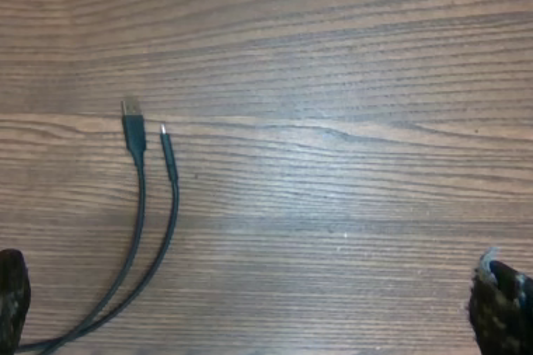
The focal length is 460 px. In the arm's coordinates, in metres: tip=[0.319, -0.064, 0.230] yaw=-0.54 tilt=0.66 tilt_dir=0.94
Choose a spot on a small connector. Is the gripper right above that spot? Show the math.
Small connector: at (132, 117)
Spot straight below the gripper: (230, 232)
Error right in the picture: about -0.074 m
Error up in the picture: about 0.082 m
Picture right, in the arm's axes = (cos(yaw), sin(yaw)) = (cos(-0.54), sin(-0.54)) = (0.858, -0.514)
Picture up, in the arm's axes = (-sin(yaw), cos(yaw)) = (0.514, 0.858)
Move = error right * picture right + error up * picture up = -0.074 * (0.858, -0.514) + 0.082 * (0.514, 0.858) = (-0.021, 0.108) m
Target = tip + move = (0.319, -0.064) + (-0.021, 0.108) = (0.298, 0.044) m
Length of the move = sqrt((-0.021)^2 + 0.108^2) = 0.110 m
Lined up (within 0.02 m)? 0.110 >= 0.02, so no
